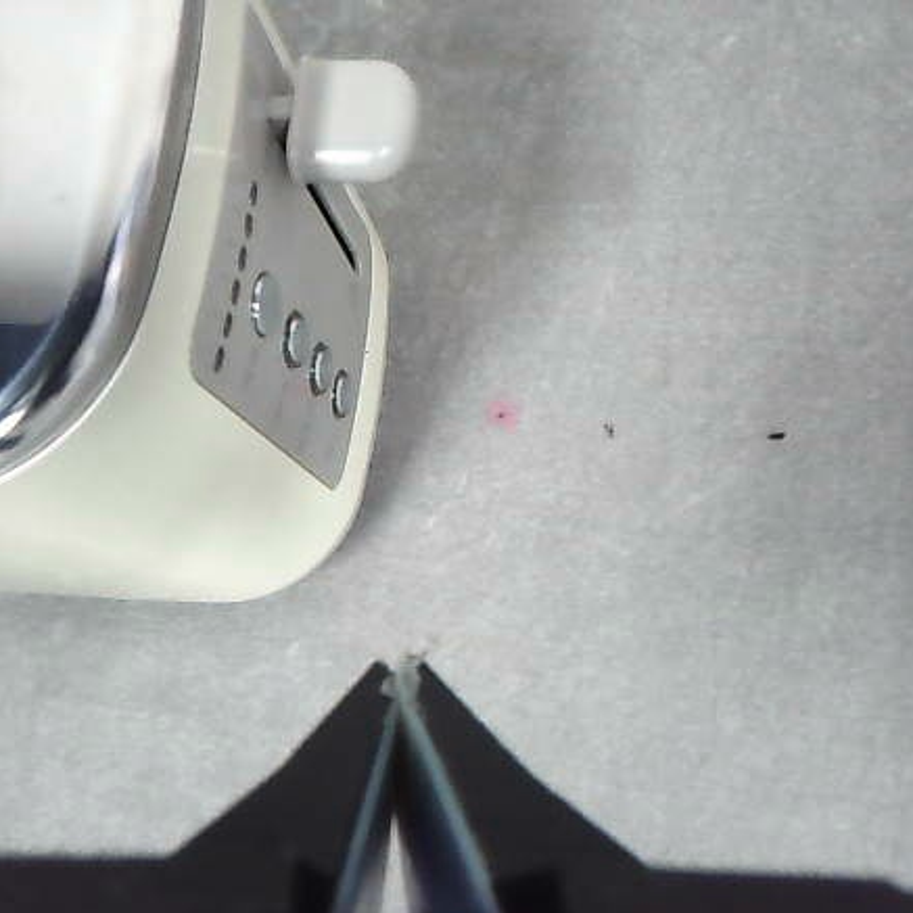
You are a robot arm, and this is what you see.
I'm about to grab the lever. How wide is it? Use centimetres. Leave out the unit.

2.9

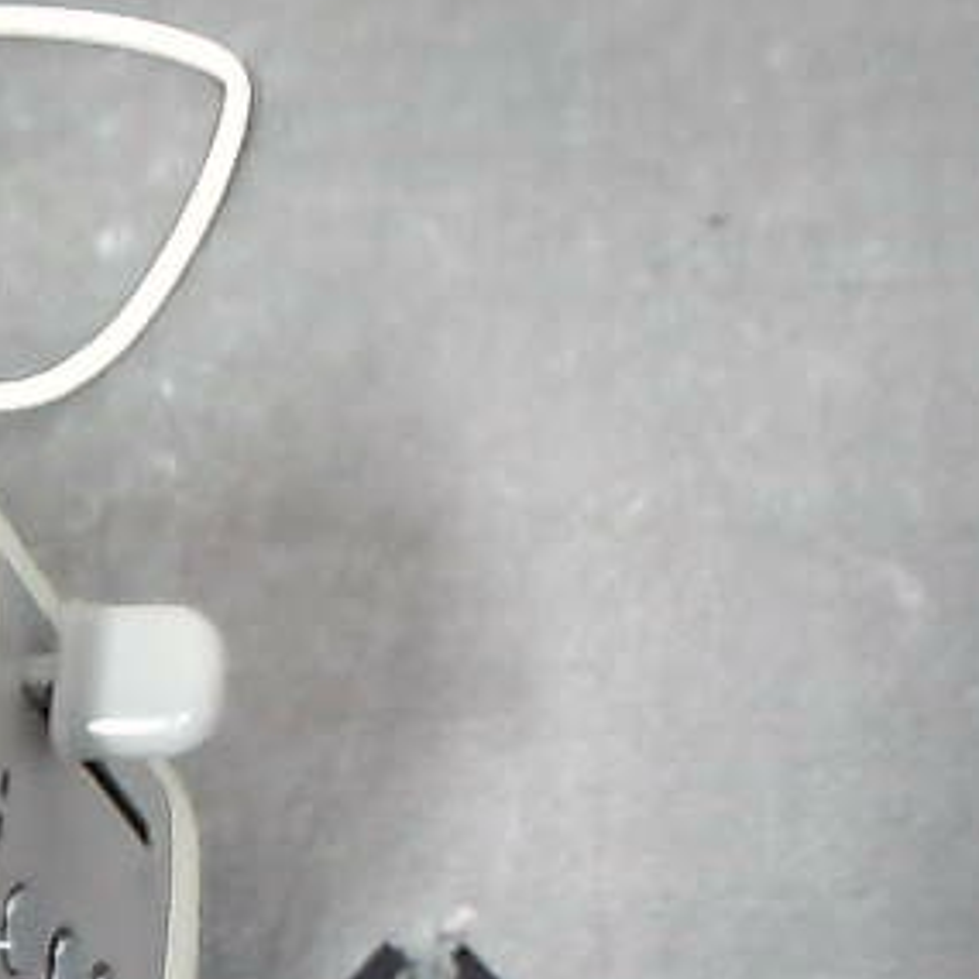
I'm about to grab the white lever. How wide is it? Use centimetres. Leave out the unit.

2.9

